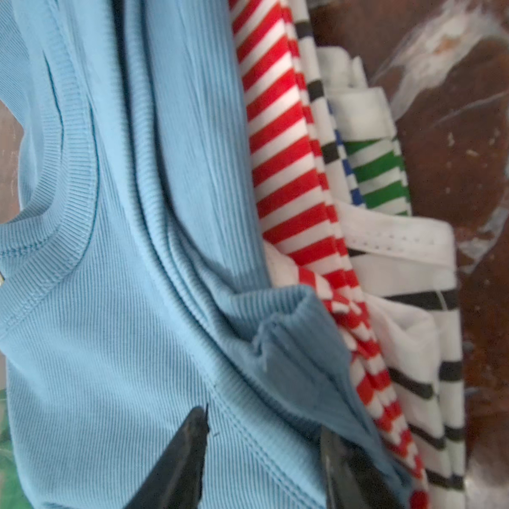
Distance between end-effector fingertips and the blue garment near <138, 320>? About 6.5 cm.
